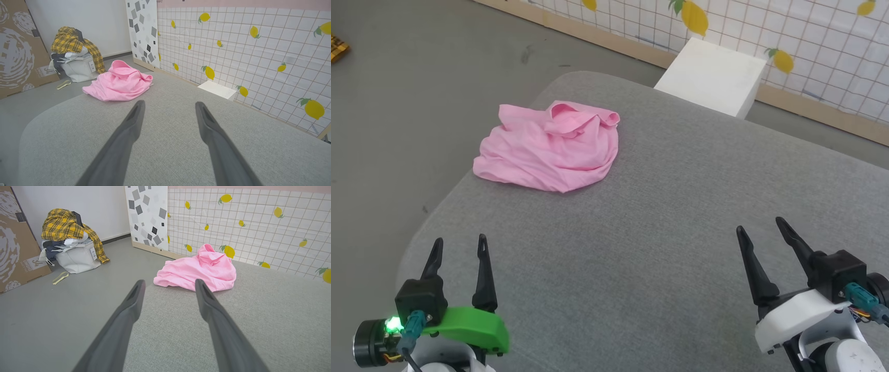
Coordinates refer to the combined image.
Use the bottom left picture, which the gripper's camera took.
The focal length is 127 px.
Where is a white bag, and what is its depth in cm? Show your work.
Position in the image: (77, 260)
Endpoints: (62, 267), (95, 252)
Size in the image = sqrt((95 - 62)**2 + (267 - 252)**2) = 36 px
True size ~ 30.7 cm
Depth = focal length * true size / size in the image = 127 * 30.7 / 36 = 108.3 cm
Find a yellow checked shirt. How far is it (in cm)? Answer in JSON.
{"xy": [62, 225], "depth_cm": 90.9}
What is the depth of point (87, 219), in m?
1.445
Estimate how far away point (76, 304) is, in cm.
81.9
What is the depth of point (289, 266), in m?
0.768
